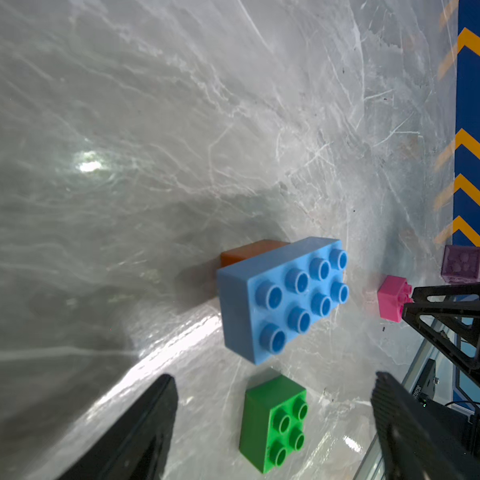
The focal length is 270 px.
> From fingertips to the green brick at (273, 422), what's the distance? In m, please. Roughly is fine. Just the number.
0.06
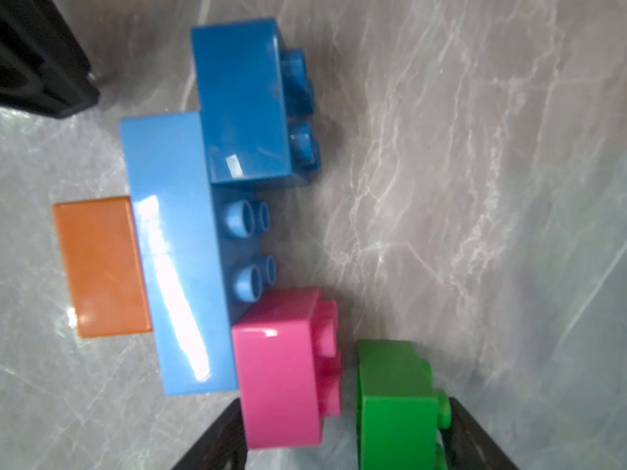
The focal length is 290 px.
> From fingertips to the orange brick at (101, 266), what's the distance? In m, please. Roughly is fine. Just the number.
0.08
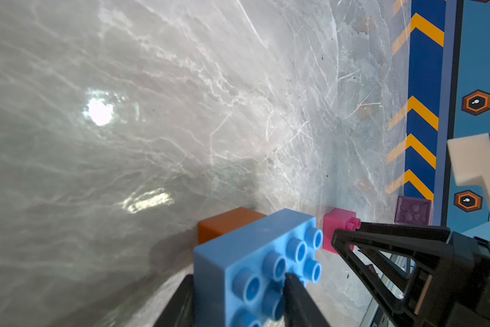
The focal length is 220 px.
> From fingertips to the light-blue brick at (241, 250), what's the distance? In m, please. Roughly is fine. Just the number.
0.02
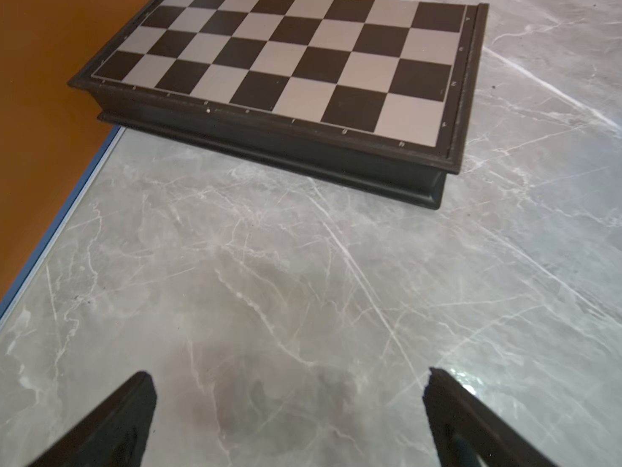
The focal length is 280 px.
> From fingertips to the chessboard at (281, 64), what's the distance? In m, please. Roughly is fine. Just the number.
0.21
